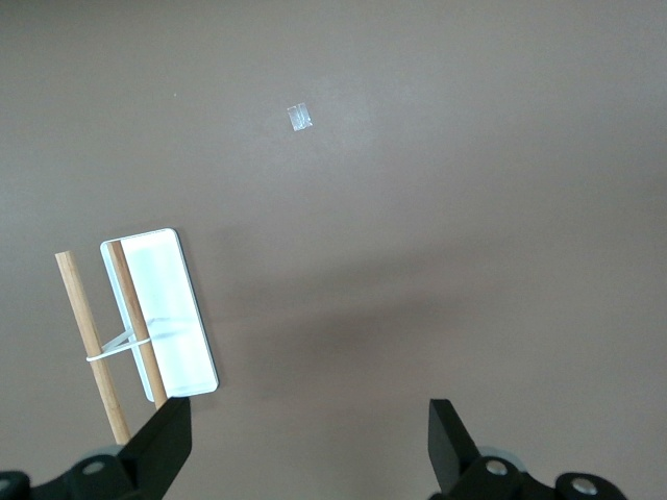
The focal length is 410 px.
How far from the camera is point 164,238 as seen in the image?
53.7 centimetres

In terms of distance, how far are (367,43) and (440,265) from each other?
293 millimetres

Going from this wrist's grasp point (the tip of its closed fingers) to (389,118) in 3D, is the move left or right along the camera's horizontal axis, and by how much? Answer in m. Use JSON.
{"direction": "right", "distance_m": 0.076}

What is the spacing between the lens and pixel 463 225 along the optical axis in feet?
1.727

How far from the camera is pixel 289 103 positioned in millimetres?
505

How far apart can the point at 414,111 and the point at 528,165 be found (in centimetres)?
16.1

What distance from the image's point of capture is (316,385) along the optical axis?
571 mm

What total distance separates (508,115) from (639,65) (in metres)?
0.164

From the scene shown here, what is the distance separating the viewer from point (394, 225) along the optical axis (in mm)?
529

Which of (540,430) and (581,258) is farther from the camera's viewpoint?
(540,430)

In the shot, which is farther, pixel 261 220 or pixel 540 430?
pixel 540 430

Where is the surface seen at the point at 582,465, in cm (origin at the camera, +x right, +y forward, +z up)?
(35.7, 58.2, -30.6)

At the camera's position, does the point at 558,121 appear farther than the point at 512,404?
No

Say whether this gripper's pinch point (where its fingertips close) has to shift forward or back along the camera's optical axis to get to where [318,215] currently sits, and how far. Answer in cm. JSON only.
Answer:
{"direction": "forward", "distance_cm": 36.5}

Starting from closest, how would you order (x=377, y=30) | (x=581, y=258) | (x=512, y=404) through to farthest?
(x=377, y=30) → (x=581, y=258) → (x=512, y=404)

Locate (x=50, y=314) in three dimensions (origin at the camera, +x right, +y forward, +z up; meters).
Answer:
(-0.403, 0.563, -0.084)

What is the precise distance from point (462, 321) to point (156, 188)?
44.5 centimetres

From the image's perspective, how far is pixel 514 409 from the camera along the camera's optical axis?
1.870 ft

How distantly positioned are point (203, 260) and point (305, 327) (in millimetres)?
165

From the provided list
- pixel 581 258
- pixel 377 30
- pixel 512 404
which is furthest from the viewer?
pixel 512 404

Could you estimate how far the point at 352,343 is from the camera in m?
0.559

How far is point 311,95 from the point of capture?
502 millimetres

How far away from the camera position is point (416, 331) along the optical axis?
0.553 metres

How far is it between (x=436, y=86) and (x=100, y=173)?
17.53 inches

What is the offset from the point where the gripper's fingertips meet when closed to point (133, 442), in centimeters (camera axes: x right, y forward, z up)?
(-4.9, -4.7, 0.7)

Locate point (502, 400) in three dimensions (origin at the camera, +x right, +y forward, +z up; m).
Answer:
(0.235, 0.568, -0.207)

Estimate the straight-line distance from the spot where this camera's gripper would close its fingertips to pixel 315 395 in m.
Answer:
0.433
